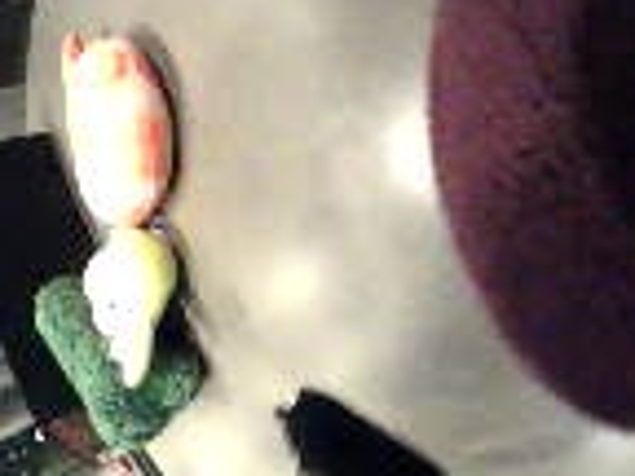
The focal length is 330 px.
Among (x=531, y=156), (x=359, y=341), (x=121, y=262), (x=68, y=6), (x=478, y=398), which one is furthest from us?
(x=68, y=6)

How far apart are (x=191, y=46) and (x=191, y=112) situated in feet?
0.112

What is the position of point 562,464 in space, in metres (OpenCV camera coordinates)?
(0.088, 0.085, 0.088)

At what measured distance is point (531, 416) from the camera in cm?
9.2

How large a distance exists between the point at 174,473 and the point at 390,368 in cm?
69.3

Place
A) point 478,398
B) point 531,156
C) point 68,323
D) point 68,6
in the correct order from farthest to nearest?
point 68,6, point 68,323, point 478,398, point 531,156

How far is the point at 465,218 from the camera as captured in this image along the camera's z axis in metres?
0.065

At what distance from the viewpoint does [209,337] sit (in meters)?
0.217

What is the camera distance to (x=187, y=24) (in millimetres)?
145

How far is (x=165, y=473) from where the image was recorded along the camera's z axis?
0.649m

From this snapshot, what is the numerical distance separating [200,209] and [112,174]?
0.051 meters

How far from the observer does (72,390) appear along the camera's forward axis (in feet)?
0.823

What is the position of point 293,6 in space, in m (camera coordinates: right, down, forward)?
(-0.010, -0.084, 0.105)

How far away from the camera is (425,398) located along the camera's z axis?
0.390ft

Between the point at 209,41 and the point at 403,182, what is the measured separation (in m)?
0.114

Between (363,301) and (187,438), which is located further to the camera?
(187,438)

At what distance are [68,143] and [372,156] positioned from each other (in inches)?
16.50

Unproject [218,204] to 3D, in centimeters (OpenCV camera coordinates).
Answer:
(-5.1, -1.6, 16.6)

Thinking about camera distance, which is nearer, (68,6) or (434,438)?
(434,438)

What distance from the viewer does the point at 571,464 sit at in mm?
86

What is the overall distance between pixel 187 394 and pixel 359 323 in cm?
15.4

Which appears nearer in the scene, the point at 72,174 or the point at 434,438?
the point at 434,438

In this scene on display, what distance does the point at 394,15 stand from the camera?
8.5cm
